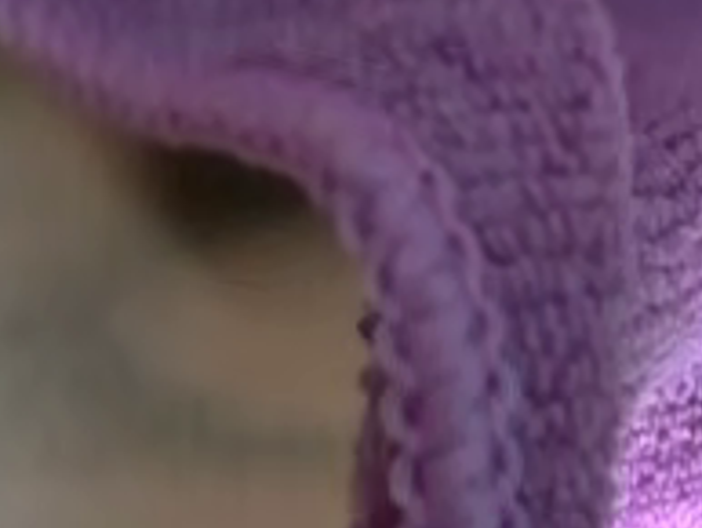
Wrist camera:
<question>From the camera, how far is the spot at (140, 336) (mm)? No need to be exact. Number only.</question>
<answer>144</answer>
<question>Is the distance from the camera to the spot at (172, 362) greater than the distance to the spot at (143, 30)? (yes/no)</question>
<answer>Yes</answer>
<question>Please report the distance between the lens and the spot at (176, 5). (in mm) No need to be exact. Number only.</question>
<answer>98</answer>
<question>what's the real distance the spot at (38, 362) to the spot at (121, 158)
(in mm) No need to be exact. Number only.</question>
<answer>26</answer>
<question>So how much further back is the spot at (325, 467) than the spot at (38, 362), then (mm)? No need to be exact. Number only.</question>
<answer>35</answer>
